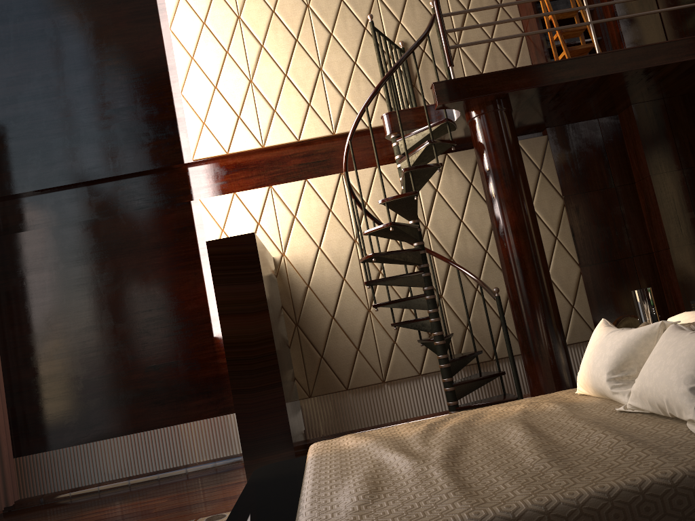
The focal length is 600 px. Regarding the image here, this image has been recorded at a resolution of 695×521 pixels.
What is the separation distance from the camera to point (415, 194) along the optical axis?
4.02m

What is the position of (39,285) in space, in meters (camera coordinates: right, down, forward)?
(-2.51, 0.20, 4.89)

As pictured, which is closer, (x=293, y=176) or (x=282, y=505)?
(x=282, y=505)

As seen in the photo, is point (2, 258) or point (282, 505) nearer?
point (282, 505)

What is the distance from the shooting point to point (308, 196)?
5.02 m

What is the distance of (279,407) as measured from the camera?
11.8ft

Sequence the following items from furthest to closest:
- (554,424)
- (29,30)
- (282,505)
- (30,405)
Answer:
1. (29,30)
2. (30,405)
3. (554,424)
4. (282,505)

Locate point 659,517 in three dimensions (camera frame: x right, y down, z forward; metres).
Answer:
(0.69, 0.57, 1.34)

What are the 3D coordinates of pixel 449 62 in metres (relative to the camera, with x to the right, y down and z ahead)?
(0.70, -1.36, 4.12)

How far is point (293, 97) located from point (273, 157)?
0.53m

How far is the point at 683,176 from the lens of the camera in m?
4.87

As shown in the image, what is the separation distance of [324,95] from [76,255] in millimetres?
2448

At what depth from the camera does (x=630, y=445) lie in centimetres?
162

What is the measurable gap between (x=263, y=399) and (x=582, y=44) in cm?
375

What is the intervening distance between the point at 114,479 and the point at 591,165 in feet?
15.3

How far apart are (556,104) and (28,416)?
4760mm

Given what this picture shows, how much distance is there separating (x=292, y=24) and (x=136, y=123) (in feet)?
5.19

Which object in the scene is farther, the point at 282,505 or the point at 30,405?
the point at 30,405

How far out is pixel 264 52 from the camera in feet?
16.9

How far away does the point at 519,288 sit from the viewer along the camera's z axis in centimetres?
406

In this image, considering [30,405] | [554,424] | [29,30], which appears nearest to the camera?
[554,424]

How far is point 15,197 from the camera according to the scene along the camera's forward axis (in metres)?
5.04

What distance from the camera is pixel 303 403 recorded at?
4830 millimetres
